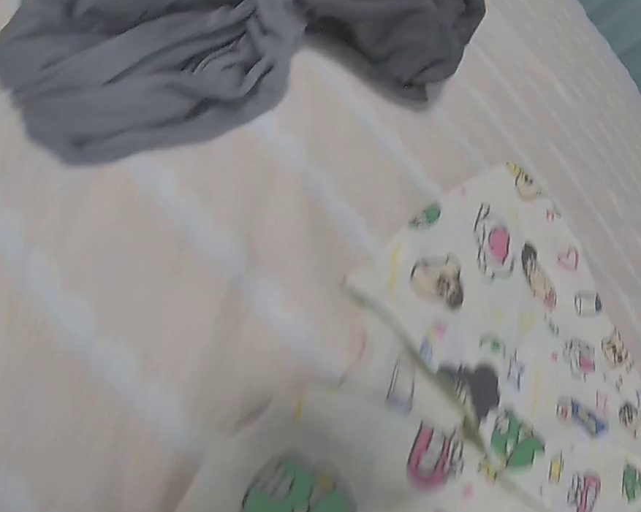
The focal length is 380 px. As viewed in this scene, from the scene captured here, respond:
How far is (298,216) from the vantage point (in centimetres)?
23.7

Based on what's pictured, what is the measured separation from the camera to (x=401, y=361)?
206 mm

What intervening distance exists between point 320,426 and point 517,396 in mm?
153

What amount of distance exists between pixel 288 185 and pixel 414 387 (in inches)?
5.60

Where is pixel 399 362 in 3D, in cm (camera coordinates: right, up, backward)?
(4.2, -5.9, -20.5)

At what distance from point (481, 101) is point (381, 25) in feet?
0.53

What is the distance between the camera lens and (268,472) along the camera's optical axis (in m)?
0.15

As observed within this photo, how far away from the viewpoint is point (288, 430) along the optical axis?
0.537 ft

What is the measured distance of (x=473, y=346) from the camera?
22.5cm

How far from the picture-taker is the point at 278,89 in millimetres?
261

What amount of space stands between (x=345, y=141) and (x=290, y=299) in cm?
12.4

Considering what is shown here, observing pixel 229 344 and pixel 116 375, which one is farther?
pixel 229 344

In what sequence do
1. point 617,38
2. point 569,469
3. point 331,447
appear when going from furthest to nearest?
point 617,38
point 569,469
point 331,447

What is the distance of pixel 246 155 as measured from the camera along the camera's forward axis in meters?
0.24

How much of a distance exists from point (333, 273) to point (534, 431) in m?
0.18

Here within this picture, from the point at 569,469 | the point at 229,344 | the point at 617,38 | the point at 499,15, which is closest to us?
the point at 229,344

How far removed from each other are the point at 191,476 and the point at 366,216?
7.09 inches

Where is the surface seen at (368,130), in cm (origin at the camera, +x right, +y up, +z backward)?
(3.2, 9.4, -28.9)

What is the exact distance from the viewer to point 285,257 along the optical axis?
0.22 m

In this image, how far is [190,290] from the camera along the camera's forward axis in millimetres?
198

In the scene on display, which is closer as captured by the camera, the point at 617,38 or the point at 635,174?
the point at 635,174

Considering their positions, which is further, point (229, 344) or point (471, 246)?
point (471, 246)

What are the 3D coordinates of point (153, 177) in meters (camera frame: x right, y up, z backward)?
(-0.091, 0.044, -0.217)
